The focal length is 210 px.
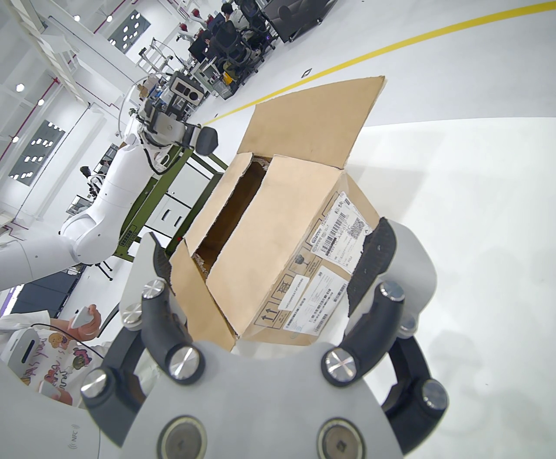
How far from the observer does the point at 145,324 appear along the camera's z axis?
6.8 centimetres

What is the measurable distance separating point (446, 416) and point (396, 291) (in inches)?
10.49

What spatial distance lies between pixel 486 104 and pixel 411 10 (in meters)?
1.556

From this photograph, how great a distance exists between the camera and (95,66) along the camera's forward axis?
4261 millimetres

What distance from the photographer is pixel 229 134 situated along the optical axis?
3259 millimetres

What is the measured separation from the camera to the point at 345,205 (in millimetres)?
259

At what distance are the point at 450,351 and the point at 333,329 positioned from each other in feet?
0.492

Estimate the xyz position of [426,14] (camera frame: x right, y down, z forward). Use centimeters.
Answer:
(126.9, -167.5, 146.7)

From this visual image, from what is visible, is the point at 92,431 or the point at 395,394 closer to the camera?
the point at 395,394

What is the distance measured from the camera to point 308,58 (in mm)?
2645

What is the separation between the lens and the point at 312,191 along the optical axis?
0.253m

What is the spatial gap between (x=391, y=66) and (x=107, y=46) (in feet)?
19.899

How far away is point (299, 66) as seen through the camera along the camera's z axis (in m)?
2.749

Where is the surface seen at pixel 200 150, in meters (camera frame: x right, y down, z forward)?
(-0.142, -0.142, 0.414)

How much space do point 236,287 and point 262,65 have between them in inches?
191.99

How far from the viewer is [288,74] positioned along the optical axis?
112.67 inches

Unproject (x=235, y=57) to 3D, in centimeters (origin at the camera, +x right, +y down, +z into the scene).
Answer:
(-66.1, -299.5, 366.8)

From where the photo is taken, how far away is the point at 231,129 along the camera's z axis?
10.801 feet

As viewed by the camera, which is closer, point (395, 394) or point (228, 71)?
point (395, 394)

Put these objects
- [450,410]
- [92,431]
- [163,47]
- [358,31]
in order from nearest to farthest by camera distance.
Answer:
[450,410]
[92,431]
[358,31]
[163,47]

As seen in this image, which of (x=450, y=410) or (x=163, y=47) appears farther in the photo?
(x=163, y=47)

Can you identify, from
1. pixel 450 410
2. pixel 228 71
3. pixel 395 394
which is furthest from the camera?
pixel 228 71

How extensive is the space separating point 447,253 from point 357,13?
11.094 feet
